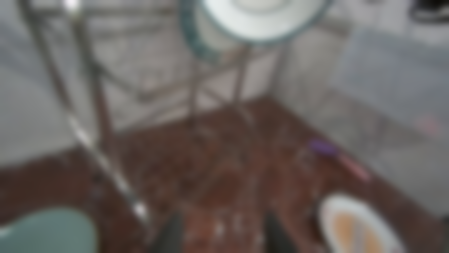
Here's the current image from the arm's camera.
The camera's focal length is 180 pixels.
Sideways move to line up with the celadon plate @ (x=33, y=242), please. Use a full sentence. The left/right gap between the gripper fingers and the celadon plate @ (x=33, y=242) measures 13.2 inches left.
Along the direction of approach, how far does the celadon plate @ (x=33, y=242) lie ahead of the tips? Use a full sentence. For the fingertips to be even with the celadon plate @ (x=33, y=242), the arm must advance 5.3 inches.
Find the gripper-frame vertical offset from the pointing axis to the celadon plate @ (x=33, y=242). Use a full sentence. On the wrist cam picture, the celadon plate @ (x=33, y=242) is away from where the fingers aim, vertically, by 9.3 inches down.
